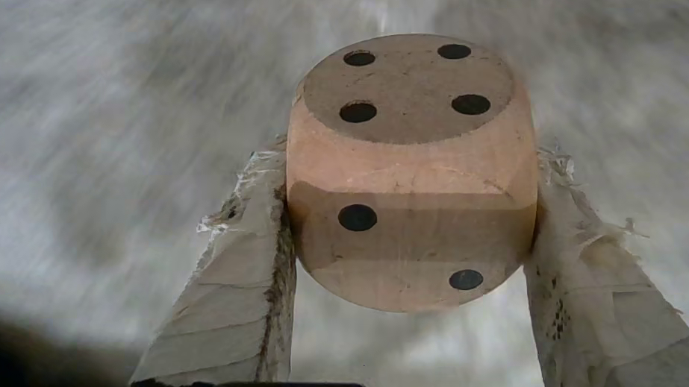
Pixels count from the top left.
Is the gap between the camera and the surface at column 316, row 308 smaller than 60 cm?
yes
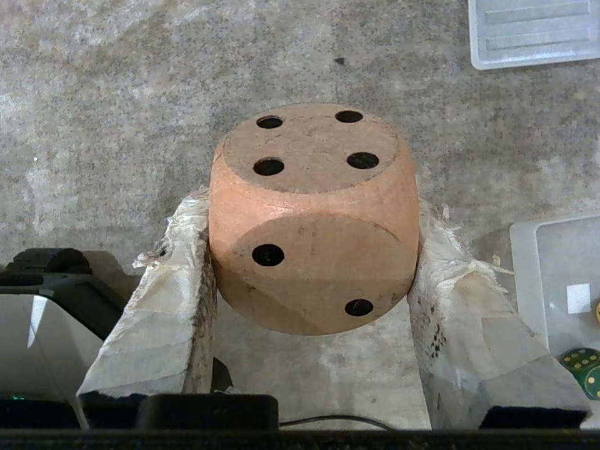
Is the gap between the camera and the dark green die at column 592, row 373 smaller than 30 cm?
no
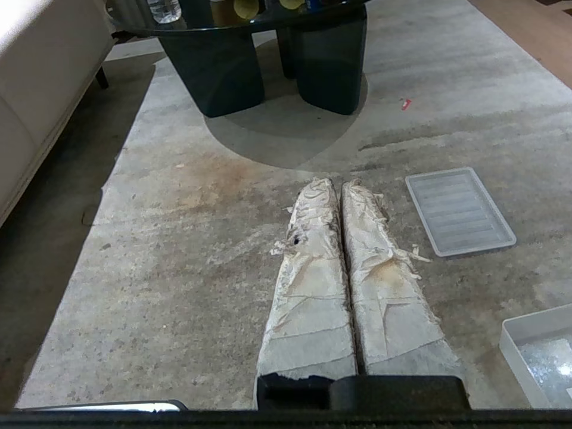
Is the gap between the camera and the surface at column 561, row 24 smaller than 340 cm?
yes
